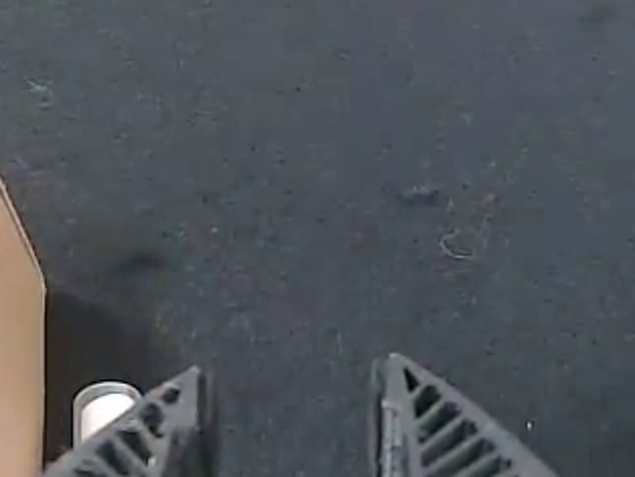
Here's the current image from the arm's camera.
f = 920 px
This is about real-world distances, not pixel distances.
Distance of the spot at pixel 386,31 relative to the spot at pixel 216,173?
Answer: 9.0cm
Range to the spot at pixel 205,333?
Answer: 25.6cm
What's the distance to the spot at pixel 386,31 from the camera position?
Answer: 33.7cm
How far is the spot at pixel 319,80 from where the picture was taken?
Answer: 32.1cm
Guess how far the spot at pixel 232,9 is from the lens.
Answer: 34.7cm
Estimate, in the real 3D scene, the distance from the spot at pixel 232,9 to the spot at pixel 319,80.
Answer: 5.2cm
Compute the depth of the spot at pixel 498,122 in camera coordinates.
Answer: 30.6cm
Can you tell how far the spot at pixel 339,63 is from the camera?
Answer: 32.6cm
